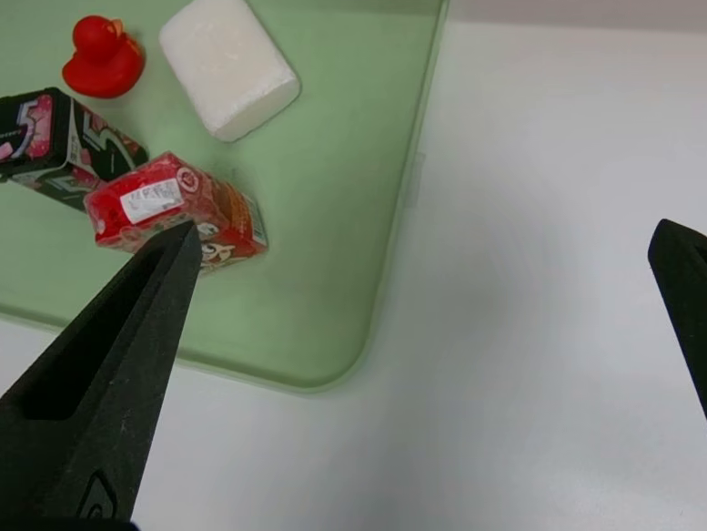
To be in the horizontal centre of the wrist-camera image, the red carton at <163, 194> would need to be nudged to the right.
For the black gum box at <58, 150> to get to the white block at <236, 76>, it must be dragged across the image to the right.
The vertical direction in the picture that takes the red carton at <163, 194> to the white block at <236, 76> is up.
